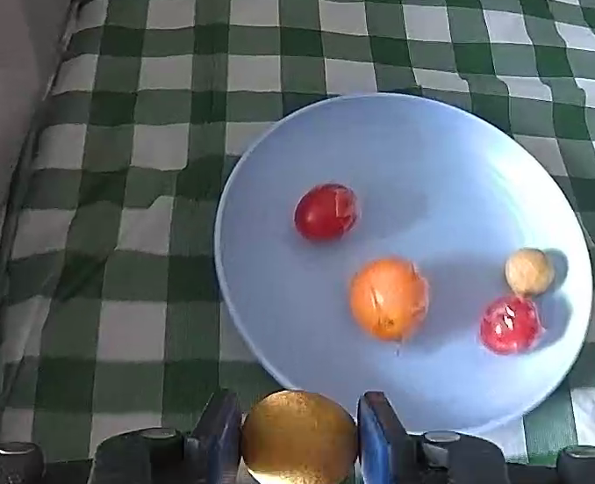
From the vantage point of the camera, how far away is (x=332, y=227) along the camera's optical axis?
32.8 cm

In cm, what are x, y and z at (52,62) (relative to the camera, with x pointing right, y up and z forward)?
(-14.8, 10.8, 36.3)

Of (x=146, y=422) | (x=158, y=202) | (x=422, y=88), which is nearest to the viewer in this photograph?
(x=146, y=422)

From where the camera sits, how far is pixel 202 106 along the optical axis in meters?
0.381

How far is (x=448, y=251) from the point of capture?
13.58 inches

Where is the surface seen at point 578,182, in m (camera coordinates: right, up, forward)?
(0.178, 0.038, 0.387)

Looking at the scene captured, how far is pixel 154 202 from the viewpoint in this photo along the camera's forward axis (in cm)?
34.3

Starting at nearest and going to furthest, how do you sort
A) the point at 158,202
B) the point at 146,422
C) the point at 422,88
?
the point at 146,422
the point at 158,202
the point at 422,88

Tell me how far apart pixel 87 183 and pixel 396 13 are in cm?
24.6

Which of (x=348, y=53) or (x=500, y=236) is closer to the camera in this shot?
(x=500, y=236)

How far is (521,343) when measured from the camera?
1.003 feet

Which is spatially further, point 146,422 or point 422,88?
point 422,88

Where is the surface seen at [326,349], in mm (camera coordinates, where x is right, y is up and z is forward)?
(14, -51, 306)

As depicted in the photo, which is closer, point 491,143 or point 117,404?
point 117,404

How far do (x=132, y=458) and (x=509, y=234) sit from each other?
11.82 inches

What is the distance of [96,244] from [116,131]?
7.7 cm

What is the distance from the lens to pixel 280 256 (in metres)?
0.325

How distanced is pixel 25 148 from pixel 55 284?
88 mm

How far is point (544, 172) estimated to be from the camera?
353 mm

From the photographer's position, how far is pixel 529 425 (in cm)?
30.4

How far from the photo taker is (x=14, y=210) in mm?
326

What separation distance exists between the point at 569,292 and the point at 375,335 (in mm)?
113

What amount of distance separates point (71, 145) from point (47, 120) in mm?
25
